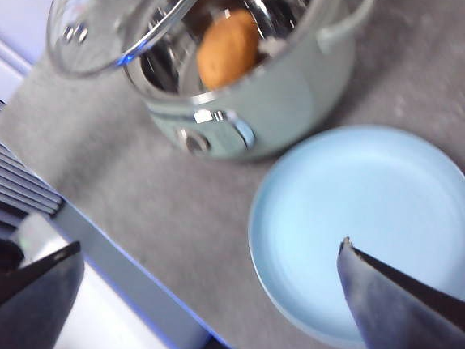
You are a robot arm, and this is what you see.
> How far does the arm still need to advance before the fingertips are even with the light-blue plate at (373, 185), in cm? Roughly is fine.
22
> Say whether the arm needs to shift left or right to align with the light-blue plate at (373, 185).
right
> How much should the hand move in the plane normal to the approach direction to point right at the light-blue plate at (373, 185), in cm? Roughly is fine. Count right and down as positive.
(16, 6)
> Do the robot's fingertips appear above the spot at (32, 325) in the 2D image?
yes
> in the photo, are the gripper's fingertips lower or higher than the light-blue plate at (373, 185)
lower
